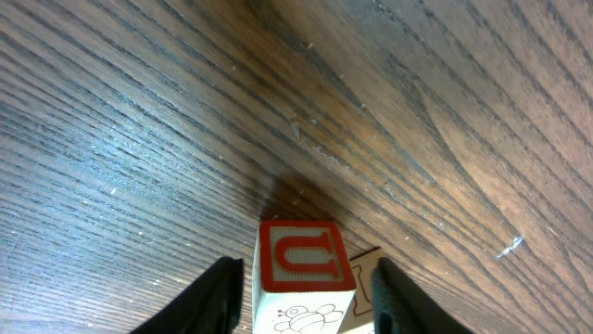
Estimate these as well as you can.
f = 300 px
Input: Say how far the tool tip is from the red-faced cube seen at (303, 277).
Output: 0.6 cm
